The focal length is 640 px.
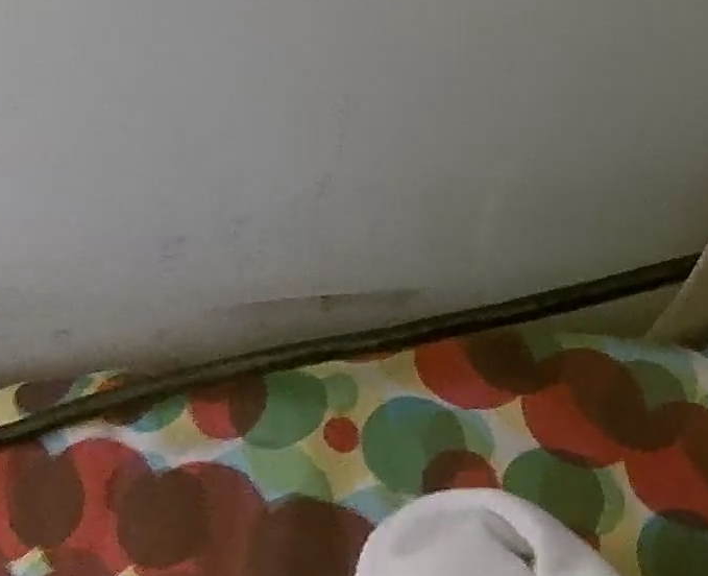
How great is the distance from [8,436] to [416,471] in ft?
0.366

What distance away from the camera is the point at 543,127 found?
12.4cm

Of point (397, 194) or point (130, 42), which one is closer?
point (130, 42)

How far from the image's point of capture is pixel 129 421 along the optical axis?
0.511ft

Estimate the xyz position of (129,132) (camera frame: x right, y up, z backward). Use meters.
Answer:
(-0.047, 0.034, -0.125)

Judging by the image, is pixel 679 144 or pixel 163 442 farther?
pixel 163 442

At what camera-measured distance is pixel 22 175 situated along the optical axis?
131 mm

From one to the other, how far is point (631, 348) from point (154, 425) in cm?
12.3

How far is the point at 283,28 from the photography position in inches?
4.34

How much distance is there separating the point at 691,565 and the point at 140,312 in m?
0.151

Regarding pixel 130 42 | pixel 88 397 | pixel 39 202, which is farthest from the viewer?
pixel 88 397

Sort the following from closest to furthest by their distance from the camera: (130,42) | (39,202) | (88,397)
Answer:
(130,42)
(39,202)
(88,397)

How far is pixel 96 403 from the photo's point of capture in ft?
0.514

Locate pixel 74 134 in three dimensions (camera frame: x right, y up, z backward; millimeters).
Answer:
(-60, 35, -125)

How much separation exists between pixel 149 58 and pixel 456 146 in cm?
6.3

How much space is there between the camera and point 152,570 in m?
0.132

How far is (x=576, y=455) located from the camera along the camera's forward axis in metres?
0.140

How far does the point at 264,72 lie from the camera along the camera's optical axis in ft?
0.384

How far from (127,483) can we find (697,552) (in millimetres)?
138

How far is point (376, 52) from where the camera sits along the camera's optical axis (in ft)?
0.372

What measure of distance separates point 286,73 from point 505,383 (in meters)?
0.090

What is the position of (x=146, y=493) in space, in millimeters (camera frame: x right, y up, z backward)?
(-52, -46, -143)

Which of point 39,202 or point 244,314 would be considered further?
point 244,314
